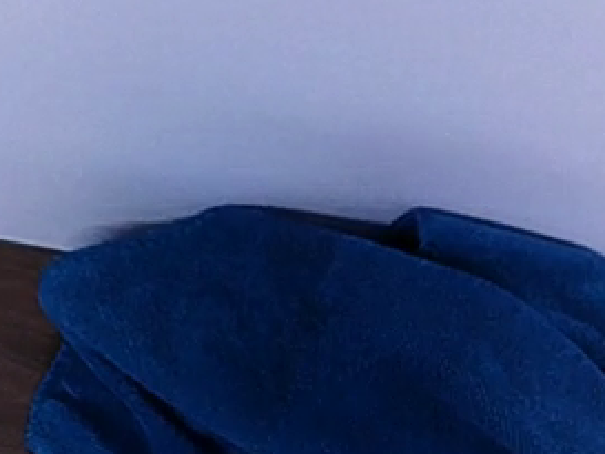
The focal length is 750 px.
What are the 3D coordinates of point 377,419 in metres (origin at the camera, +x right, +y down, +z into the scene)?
(0.020, 0.051, 0.195)

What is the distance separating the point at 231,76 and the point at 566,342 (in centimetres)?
11.9

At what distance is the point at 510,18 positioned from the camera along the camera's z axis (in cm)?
16.9

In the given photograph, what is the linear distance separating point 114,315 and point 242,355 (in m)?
0.040

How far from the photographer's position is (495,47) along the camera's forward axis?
0.580 ft

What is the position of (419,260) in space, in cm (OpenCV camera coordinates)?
(3.3, 0.9, 20.8)

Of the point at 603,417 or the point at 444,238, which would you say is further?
the point at 444,238

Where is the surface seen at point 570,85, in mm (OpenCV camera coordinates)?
(68, -37, 183)

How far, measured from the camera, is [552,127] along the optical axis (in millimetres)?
195

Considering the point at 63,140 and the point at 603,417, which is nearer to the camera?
the point at 603,417

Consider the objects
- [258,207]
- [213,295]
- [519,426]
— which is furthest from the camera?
[258,207]

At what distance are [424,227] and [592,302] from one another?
0.058 m

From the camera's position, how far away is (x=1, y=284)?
0.255 m

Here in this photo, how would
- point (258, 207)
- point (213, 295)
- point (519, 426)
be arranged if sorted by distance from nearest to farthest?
point (519, 426) < point (213, 295) < point (258, 207)

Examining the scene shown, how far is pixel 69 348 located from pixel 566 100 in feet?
0.570

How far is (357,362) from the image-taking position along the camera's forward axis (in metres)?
0.198

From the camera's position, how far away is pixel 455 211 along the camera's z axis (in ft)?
0.748

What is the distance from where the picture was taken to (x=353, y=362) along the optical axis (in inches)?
7.82

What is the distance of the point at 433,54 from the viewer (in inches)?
7.13

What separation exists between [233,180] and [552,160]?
0.309ft

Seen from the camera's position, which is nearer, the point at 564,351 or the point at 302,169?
the point at 564,351

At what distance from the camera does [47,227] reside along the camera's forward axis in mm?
256

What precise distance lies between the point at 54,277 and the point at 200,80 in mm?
76
